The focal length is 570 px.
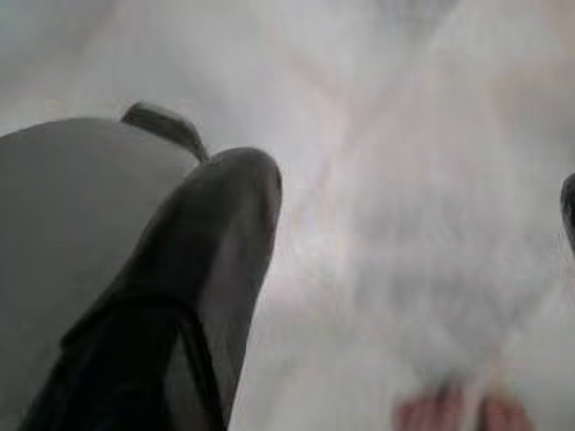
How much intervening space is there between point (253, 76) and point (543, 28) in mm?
318

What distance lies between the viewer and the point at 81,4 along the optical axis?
0.556m

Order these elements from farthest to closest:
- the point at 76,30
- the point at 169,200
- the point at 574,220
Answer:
the point at 76,30 → the point at 574,220 → the point at 169,200

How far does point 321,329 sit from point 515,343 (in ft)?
0.813

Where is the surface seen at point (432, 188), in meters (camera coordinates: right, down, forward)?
(0.164, -0.031, 0.617)

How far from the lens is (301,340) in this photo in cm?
65.1

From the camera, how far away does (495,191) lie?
62.2cm

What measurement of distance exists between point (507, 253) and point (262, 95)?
13.21 inches

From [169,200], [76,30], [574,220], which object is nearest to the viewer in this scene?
[169,200]

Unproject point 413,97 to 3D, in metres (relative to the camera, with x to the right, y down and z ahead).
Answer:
(0.137, -0.128, 0.594)

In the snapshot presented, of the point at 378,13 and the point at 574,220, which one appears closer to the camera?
the point at 574,220

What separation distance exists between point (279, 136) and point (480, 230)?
25.5 centimetres

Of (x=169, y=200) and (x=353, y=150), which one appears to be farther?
(x=353, y=150)

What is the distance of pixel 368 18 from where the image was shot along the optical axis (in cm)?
57.2

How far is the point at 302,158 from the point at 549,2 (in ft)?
1.036

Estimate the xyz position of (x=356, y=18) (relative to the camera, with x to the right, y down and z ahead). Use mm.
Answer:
(71, -203, 571)

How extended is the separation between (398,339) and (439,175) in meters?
0.201

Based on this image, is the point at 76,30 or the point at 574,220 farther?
the point at 76,30

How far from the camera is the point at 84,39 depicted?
56.3 cm

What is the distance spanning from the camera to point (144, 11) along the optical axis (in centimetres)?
55.9

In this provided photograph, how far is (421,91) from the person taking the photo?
0.594 m

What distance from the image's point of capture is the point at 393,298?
64.7 centimetres

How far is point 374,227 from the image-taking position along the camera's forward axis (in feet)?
2.046
